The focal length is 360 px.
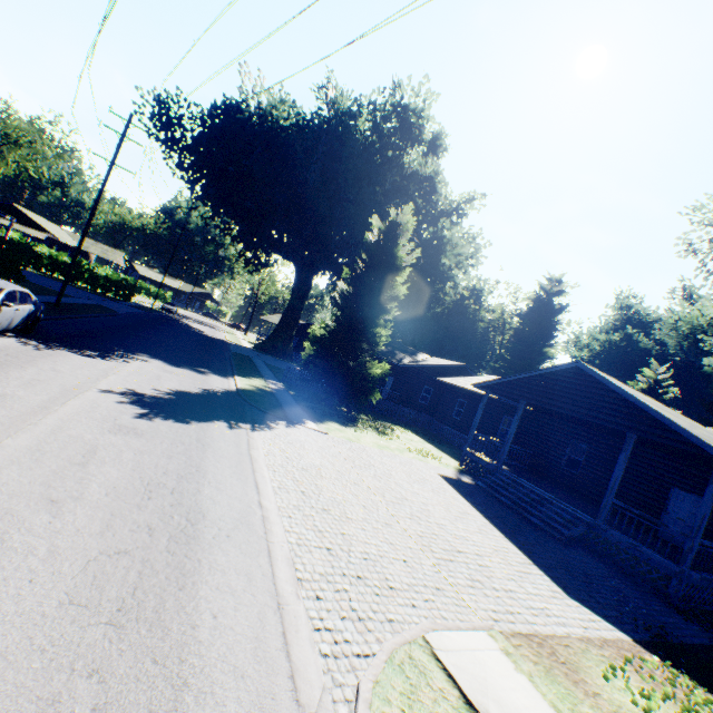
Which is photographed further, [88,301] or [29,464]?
[88,301]

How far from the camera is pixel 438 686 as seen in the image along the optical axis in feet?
13.8

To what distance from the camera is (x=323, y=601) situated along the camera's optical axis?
5.00 metres

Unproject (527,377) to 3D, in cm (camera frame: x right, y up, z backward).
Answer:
(839, -101, -1748)

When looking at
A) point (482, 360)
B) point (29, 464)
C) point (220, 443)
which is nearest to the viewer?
point (29, 464)

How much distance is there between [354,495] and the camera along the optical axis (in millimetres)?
9406

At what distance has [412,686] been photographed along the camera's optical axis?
4.08 meters

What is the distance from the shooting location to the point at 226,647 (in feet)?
12.4

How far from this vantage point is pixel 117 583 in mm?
4051

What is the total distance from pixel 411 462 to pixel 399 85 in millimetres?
49893

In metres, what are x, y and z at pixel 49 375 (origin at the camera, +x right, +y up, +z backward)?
(-8.30, -0.53, -9.64)

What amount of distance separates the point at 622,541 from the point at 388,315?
15.1 m

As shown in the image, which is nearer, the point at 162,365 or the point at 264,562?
the point at 264,562

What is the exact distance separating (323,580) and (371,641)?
1.11 meters

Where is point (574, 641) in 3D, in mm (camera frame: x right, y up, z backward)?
(4005, -5234, -6555)

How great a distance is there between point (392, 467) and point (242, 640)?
10.4 m

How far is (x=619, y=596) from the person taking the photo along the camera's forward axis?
9555mm

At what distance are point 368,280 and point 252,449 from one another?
1454 centimetres

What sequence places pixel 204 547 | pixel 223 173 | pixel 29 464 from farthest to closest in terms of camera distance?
pixel 223 173
pixel 29 464
pixel 204 547

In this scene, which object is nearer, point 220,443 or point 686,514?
point 220,443

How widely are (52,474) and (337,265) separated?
137ft

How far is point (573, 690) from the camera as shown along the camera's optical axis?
205 inches

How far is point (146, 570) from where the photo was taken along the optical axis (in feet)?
14.4
